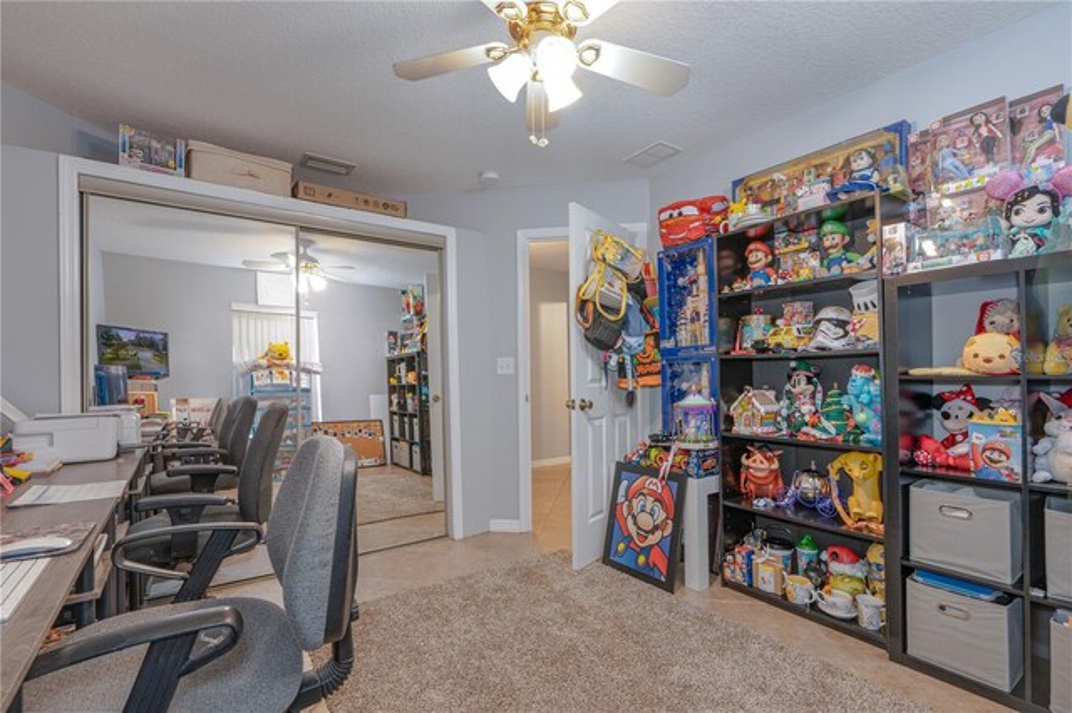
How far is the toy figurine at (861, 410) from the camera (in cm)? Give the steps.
Opposite edges: (862, 364), (864, 445)
Physical size ~ 34.2 cm
Size in pixels = sqrt((864 - 862)**2 + (445 - 364)**2) = 81 px
Focal length ~ 510 px
Depth = focal length * physical size / size in pixels = 510 * 34.2 / 81 = 215.3 cm
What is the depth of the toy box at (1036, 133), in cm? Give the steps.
Opposite edges: (1048, 87), (1047, 168)
Physical size ~ 29.4 cm
Size in pixels = sqrt((1048 - 1047)**2 + (168 - 87)**2) = 81 px
Depth = focal length * physical size / size in pixels = 510 * 29.4 / 81 = 185.1 cm
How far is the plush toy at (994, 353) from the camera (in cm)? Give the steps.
Opposite edges: (961, 353), (1020, 353)
Physical size ~ 20.5 cm
Size in pixels = 1020 - 961 = 59 px
Depth = focal length * physical size / size in pixels = 510 * 20.5 / 59 = 177.2 cm
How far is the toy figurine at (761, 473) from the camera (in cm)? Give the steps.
Opposite edges: (760, 445), (760, 499)
Physical size ~ 26.6 cm
Size in pixels = 499 - 445 = 54 px
Depth = focal length * physical size / size in pixels = 510 * 26.6 / 54 = 251.2 cm
